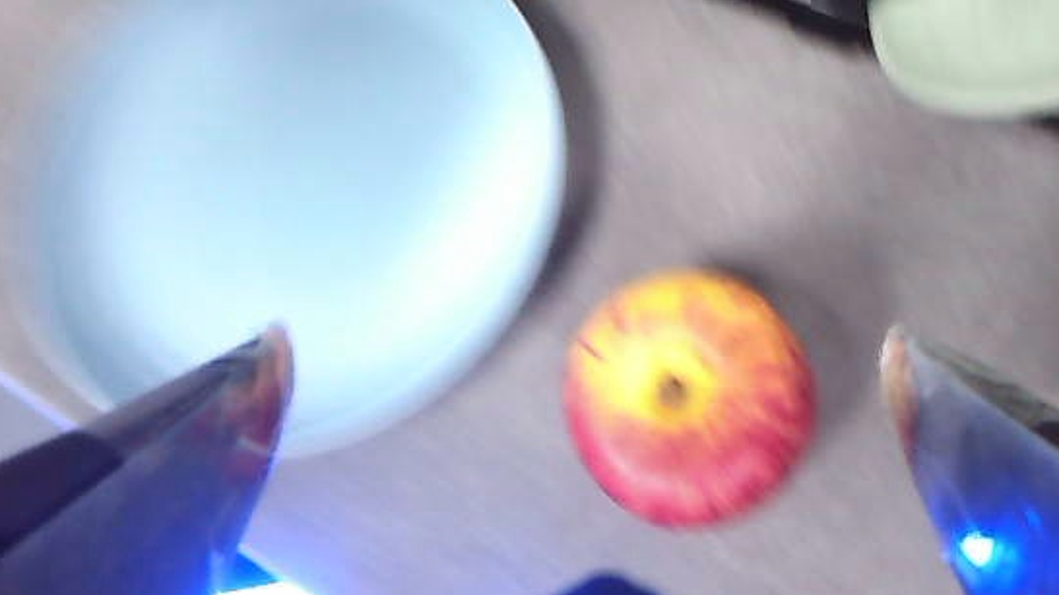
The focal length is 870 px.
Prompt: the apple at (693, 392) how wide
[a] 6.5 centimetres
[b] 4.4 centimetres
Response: a

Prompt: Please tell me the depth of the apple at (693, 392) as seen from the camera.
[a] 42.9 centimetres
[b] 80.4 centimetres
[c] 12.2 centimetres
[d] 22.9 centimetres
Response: d

